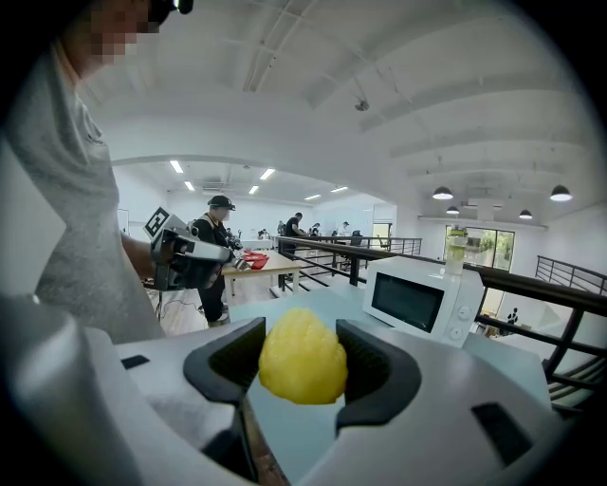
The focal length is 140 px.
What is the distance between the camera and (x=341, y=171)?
9.334ft

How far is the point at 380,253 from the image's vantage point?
884 mm

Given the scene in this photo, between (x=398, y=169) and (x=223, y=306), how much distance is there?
5.712 metres

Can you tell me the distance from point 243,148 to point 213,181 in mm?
4396

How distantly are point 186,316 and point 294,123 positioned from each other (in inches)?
136.06

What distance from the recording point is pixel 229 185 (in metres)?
5.338

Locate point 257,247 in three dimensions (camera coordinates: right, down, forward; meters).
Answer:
(-1.598, 0.150, 4.804)

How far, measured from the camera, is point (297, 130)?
7.058 feet

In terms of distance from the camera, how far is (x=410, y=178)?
4.214 meters

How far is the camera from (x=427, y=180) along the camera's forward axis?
392.4 cm

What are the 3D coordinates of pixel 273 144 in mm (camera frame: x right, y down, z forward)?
(-494, -1621, 2056)

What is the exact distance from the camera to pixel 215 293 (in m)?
1.405

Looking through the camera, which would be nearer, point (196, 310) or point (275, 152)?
point (196, 310)

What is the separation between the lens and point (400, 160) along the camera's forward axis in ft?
11.520

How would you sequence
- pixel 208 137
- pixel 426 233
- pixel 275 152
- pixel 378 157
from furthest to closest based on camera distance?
pixel 426 233, pixel 378 157, pixel 275 152, pixel 208 137

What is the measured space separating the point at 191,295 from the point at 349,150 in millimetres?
4311

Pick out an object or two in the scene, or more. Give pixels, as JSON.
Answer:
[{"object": "corn cob", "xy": [302, 359]}]
